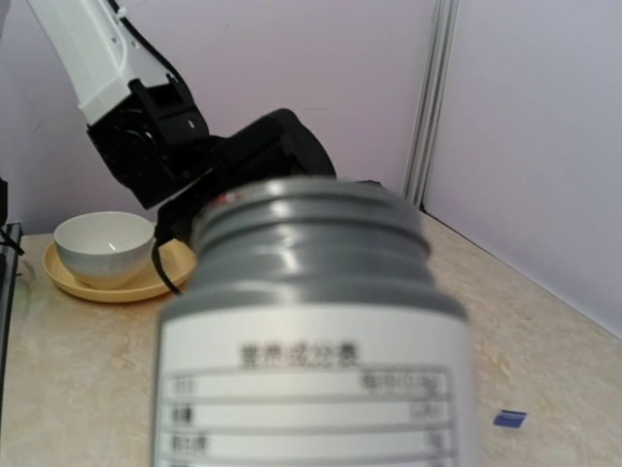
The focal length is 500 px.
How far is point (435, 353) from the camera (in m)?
0.060
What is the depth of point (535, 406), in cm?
45.9
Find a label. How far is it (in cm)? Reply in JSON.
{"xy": [307, 384], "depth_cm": 5.4}
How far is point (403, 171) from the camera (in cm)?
100.5
